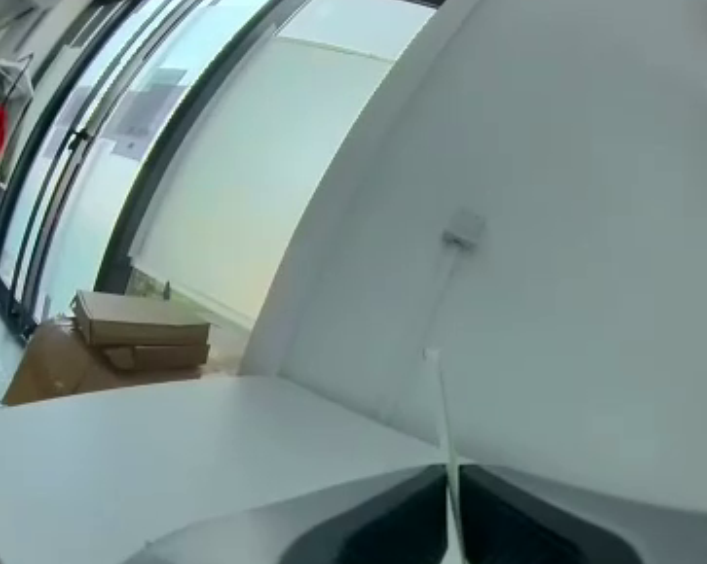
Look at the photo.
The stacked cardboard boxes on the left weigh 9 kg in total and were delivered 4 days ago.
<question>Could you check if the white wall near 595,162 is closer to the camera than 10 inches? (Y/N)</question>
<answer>N</answer>
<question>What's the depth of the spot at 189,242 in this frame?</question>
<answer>Depth: 48.9 inches.</answer>
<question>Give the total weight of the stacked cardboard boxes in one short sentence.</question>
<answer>The stacked cardboard boxes weigh 9 kg in total.</answer>
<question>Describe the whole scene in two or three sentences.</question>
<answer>A dark two-fingered gripper reaches over a white surface beside a plain white wall, with a thin white strip rising from between its fingers. A small pale box-like fitting is mounted on the wall. To the left, brown cardboard boxes sit near dark-framed glass panels and a pale panel or blind.</answer>
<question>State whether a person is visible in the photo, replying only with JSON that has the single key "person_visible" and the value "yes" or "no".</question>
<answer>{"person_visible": "no"}</answer>
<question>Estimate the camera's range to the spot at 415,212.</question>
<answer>Around 27.8 inches.</answer>
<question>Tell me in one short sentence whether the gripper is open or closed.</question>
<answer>The gripper is closed or nearly so, with only a narrow gap between its fingers.</answer>
